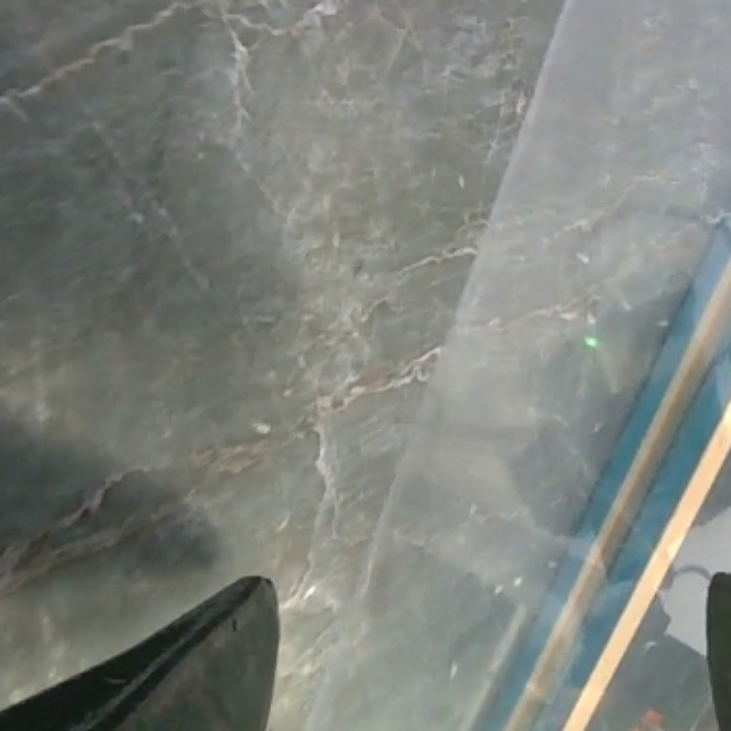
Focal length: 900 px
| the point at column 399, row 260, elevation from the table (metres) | 0.000 |
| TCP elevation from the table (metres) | 0.033 |
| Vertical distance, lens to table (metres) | 0.105 |
